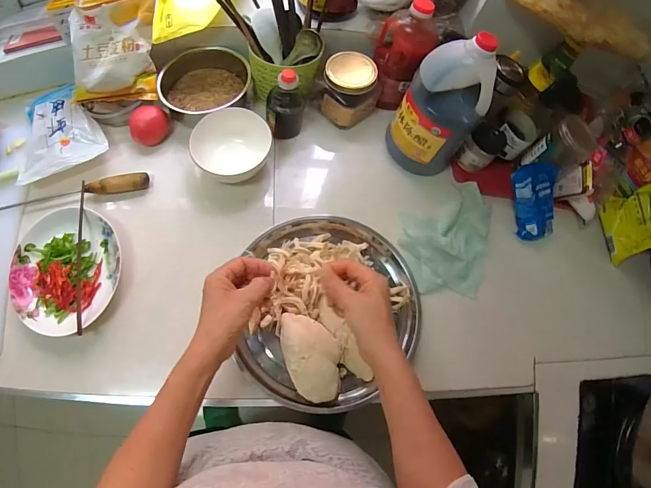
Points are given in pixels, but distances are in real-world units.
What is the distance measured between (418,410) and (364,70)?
1.711 feet

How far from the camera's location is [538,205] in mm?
694

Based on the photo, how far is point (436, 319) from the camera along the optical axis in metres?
0.641

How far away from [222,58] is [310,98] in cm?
19.3

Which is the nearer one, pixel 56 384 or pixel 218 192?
pixel 56 384

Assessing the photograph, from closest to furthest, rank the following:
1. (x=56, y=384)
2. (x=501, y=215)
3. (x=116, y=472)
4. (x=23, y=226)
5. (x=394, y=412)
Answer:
(x=116, y=472) < (x=394, y=412) < (x=56, y=384) < (x=23, y=226) < (x=501, y=215)

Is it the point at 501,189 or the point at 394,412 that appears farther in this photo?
the point at 501,189

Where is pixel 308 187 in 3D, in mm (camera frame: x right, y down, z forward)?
(-26, -93, 677)

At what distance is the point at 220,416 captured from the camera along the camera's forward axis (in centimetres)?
123.8

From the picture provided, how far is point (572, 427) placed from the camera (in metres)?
0.617

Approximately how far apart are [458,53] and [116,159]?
1.819 feet

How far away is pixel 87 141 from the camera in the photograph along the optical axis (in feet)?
1.992

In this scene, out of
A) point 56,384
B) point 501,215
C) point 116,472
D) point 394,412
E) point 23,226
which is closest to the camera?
point 116,472

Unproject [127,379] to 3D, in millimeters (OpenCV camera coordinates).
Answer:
(-288, 189, 529)

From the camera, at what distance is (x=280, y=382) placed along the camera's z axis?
1.858 ft

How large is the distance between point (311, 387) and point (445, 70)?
0.470 meters

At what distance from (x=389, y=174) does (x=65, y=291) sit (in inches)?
22.15

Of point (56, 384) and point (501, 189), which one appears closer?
point (56, 384)

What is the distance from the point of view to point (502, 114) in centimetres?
68.7

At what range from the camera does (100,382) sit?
52.0 centimetres

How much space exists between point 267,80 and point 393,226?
1.024 feet

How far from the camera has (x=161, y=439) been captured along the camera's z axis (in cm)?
34.2

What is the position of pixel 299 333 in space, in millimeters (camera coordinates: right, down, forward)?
(-35, 119, 547)
